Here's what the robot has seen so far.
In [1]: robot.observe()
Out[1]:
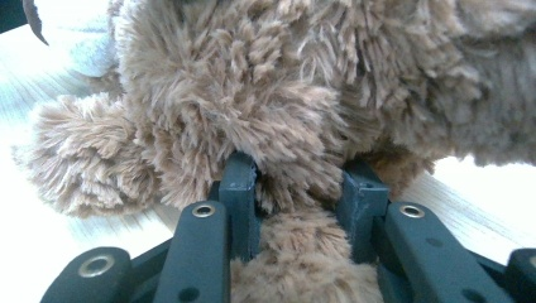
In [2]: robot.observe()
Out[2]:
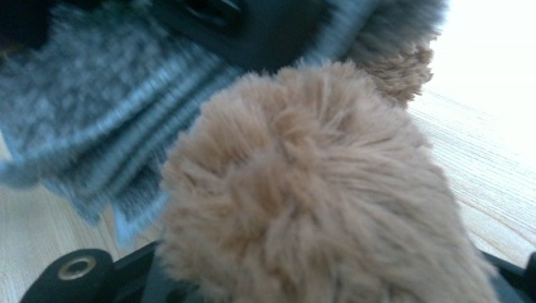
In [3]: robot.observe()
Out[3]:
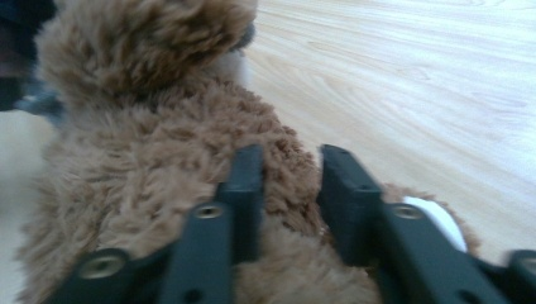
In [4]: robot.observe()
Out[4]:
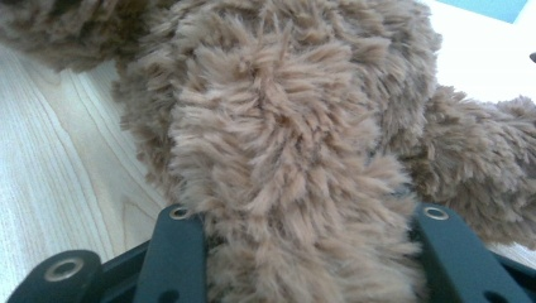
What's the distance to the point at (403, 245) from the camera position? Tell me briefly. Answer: The camera is 6.6 cm from the point at (403, 245).
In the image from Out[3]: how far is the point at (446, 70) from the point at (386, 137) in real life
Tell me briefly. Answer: I'd say 11.1 cm.
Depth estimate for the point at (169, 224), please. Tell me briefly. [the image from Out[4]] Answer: The point at (169, 224) sits about 7.1 cm away.
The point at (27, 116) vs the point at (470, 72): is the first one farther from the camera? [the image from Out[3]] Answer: yes
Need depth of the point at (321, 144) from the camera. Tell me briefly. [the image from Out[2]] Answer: Maybe 6.1 cm.
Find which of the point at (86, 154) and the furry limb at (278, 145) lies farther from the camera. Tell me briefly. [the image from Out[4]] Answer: The point at (86, 154) is further.
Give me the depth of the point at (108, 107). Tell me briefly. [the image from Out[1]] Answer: The depth is 13.0 cm.
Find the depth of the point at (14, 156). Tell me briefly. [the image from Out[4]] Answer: 16.6 cm or so.
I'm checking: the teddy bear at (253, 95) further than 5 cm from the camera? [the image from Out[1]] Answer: yes
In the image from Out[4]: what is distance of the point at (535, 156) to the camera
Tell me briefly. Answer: Estimated at 9.1 cm.
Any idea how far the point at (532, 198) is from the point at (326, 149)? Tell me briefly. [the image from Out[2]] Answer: About 14.6 cm, straight-line.
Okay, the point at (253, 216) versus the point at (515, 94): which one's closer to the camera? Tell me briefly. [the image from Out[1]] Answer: That would be the point at (515, 94).
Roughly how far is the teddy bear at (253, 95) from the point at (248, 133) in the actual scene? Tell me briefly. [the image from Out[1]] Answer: That's roughly 1.1 cm.
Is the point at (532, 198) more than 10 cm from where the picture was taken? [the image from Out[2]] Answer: yes
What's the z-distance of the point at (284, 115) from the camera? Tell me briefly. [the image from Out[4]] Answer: 6.7 cm or so.
